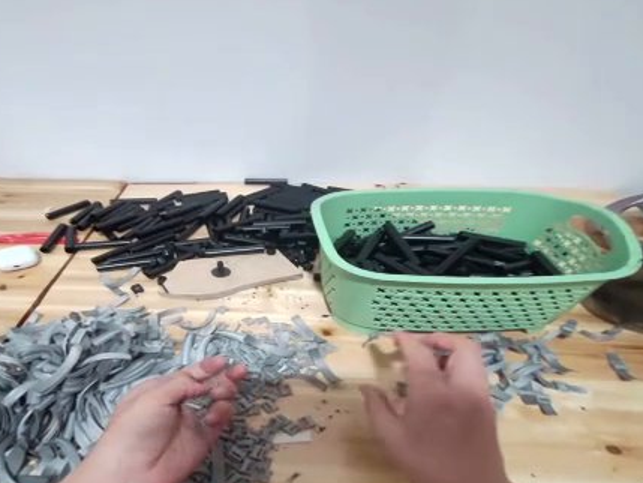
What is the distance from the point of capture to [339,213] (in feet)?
1.79

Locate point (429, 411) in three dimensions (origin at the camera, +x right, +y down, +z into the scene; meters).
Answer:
(0.065, 0.137, 0.280)

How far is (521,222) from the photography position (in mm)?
568

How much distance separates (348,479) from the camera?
32.4cm

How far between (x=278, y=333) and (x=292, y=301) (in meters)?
0.07

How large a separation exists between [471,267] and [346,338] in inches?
6.34

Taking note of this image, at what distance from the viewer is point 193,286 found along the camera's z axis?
1.680ft

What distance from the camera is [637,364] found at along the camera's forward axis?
0.48 metres

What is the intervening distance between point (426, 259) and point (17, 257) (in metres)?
0.49

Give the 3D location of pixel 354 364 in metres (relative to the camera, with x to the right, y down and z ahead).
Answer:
(0.030, 0.154, 0.435)

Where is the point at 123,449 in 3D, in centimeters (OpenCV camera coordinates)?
(-11.3, 15.8, 23.6)

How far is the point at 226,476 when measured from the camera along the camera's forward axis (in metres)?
0.31

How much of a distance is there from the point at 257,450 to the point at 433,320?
0.736 ft

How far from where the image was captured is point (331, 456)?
341mm

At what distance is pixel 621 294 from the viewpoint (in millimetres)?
527

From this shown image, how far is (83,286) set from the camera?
19.69 inches
